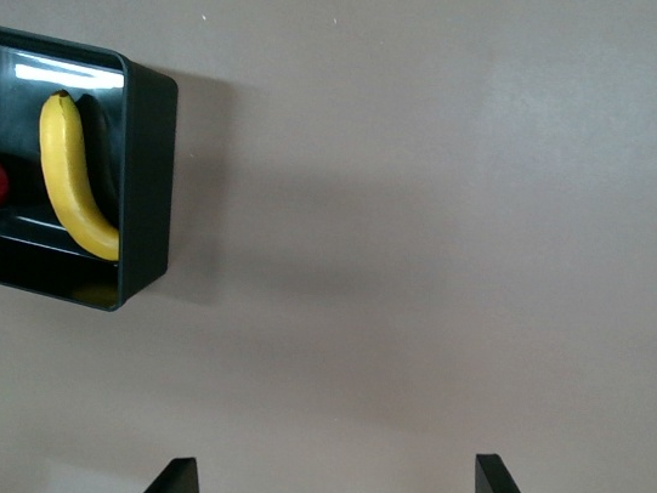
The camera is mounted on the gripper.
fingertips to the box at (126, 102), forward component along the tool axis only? 270 millimetres.
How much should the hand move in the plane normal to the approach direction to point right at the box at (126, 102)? Left by 198 millimetres, then up by 197 millimetres.
